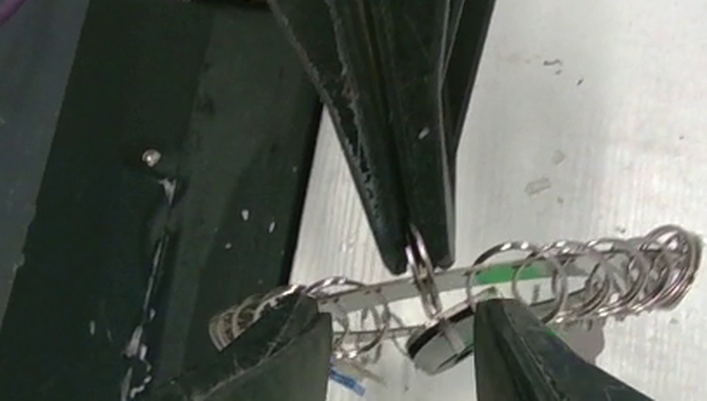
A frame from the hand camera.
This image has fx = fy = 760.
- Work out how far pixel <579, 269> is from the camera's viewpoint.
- 17.8 cm.
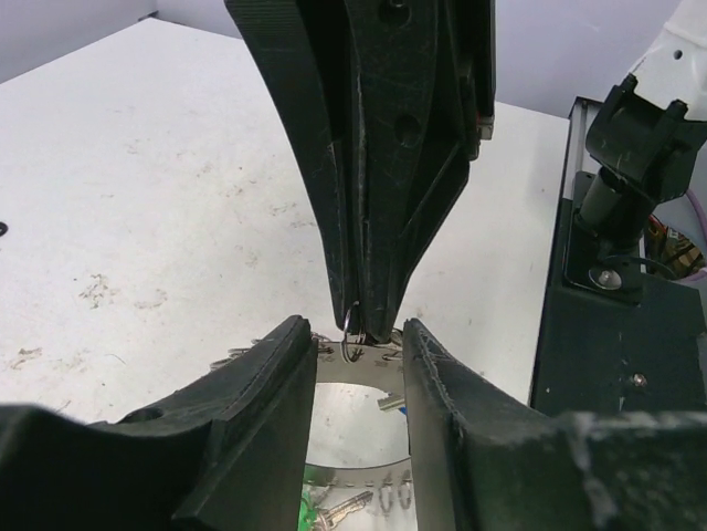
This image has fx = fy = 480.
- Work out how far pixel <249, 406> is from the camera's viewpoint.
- 8.0 cm.
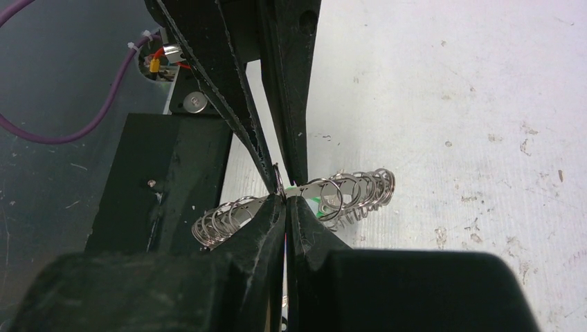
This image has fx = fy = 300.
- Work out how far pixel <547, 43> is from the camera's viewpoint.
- 35.4 cm.
